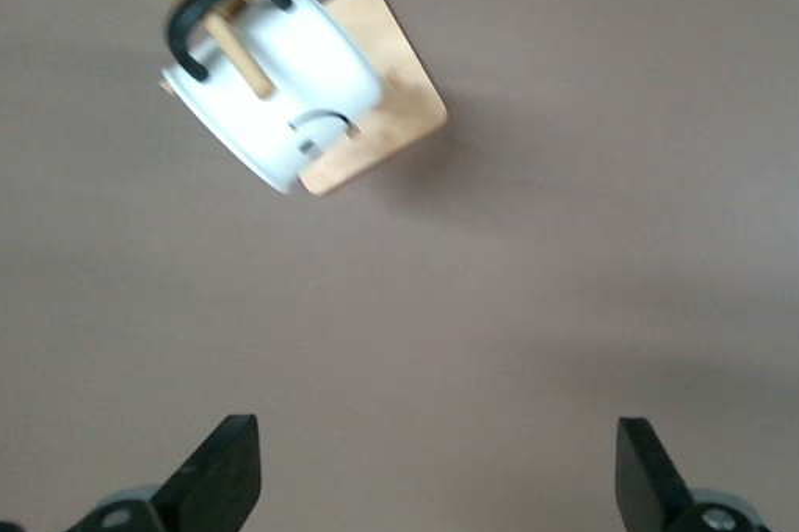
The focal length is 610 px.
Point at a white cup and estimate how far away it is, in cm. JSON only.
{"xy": [326, 85], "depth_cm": 32.9}
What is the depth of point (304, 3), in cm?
32.3
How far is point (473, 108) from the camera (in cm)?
60.7
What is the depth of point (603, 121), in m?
0.599
